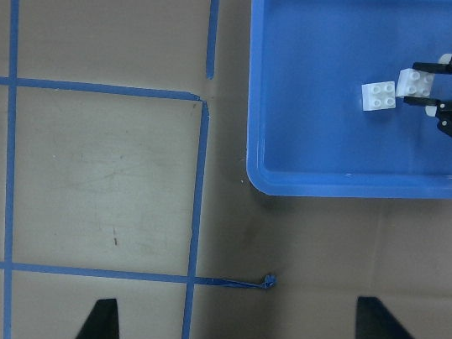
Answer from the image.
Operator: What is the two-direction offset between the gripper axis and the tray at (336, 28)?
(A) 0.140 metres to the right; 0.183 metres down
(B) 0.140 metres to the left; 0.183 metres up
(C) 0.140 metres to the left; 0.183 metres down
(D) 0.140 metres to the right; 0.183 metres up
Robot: (D) 0.140 metres to the right; 0.183 metres up
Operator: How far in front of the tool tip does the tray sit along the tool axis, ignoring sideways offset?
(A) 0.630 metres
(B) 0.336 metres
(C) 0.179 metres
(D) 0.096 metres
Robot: (B) 0.336 metres
